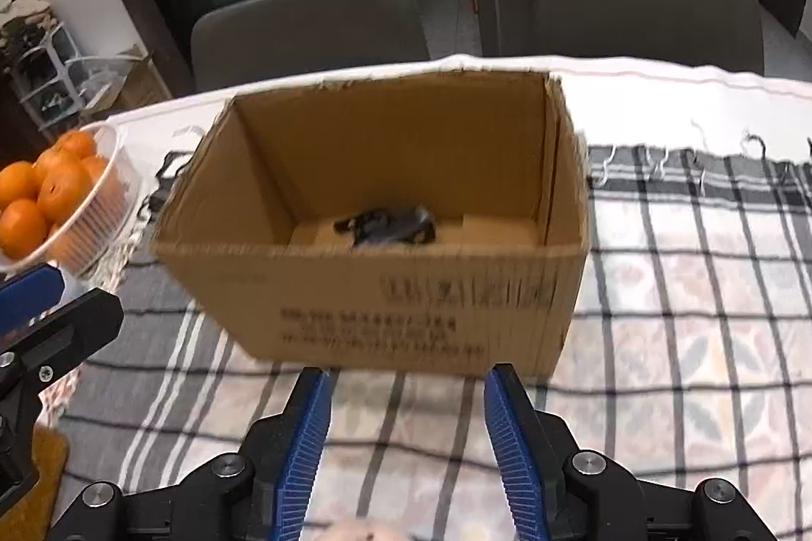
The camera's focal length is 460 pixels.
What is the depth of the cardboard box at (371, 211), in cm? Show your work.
Physical span: about 19.6 cm
Opposite edges: (366, 367), (376, 79)
Span in the image = sqrt((376 - 366)^2 + (367 - 79)^2) = 288 px
Depth = focal length * physical span / span in the image = 460 * 19.6 / 288 = 31.3 cm
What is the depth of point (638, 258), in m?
0.340
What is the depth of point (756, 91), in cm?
44.4
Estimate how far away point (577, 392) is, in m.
0.289
